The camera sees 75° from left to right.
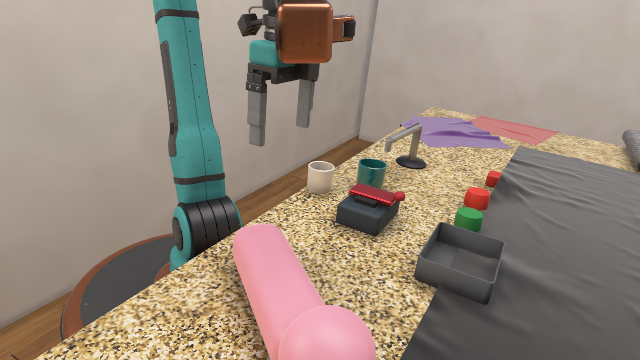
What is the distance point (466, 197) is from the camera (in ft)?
3.432

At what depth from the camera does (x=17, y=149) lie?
1330 millimetres

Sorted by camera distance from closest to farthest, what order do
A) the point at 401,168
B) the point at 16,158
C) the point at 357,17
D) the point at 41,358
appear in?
the point at 41,358, the point at 401,168, the point at 16,158, the point at 357,17

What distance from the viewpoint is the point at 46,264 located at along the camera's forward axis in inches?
60.14

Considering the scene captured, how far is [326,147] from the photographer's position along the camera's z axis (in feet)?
11.150

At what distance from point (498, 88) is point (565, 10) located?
0.644 meters

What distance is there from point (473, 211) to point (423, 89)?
8.719 ft

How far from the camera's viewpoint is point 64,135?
1.452m

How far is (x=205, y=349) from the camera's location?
557 millimetres

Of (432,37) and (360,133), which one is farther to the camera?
(360,133)

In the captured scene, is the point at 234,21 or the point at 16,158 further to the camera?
the point at 234,21

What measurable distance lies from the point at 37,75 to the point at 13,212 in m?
0.459

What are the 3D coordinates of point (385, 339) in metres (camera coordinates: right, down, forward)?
(0.096, 0.233, 0.606)

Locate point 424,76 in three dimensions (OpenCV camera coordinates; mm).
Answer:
(854, -845, 3382)

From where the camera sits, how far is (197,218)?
913mm

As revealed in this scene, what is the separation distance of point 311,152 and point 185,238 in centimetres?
231.0

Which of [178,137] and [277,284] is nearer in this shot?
[277,284]

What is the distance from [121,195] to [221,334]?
135.4 cm

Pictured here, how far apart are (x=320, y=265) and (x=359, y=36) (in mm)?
2938

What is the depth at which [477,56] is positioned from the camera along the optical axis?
3145mm

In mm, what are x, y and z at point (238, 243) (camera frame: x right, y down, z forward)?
(-134, 104, 678)

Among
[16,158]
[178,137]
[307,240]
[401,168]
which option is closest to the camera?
[307,240]

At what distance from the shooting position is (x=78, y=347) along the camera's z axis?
1.770 feet
